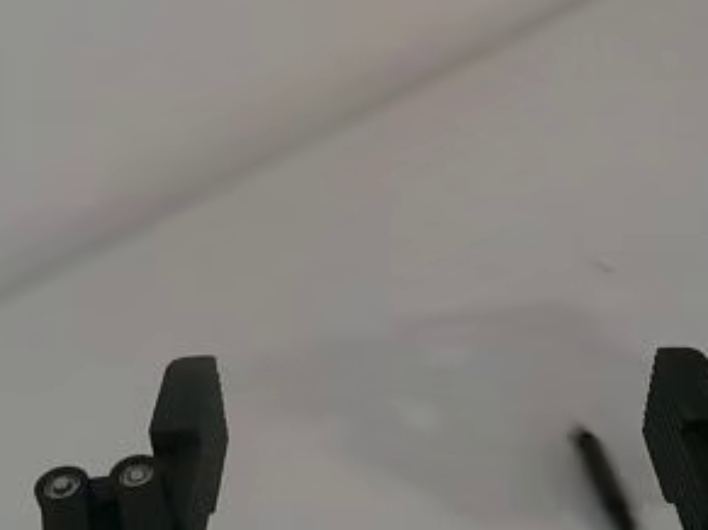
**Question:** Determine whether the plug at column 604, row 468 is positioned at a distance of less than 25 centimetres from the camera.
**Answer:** No

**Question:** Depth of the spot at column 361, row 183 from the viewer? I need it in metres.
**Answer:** 0.48 metres

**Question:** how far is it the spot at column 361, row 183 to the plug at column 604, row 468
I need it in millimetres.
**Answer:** 211 millimetres

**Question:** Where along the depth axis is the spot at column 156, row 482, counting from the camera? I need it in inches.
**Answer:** 6 inches

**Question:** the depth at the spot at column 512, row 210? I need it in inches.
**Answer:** 18 inches

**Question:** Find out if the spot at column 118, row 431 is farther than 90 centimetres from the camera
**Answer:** No

